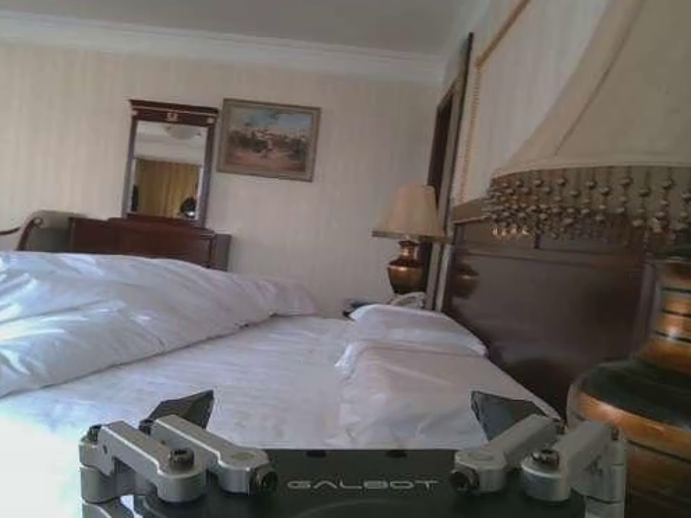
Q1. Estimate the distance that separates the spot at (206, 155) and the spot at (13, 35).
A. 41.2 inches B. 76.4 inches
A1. B

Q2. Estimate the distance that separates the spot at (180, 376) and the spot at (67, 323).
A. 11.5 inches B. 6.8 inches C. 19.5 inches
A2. A

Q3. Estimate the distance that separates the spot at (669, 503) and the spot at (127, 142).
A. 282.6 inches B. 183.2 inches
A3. B

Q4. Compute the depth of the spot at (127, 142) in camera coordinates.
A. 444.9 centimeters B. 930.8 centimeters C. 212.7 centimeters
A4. A

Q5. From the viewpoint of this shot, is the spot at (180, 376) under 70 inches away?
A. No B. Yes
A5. B

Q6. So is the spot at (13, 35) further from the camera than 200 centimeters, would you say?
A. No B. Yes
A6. B

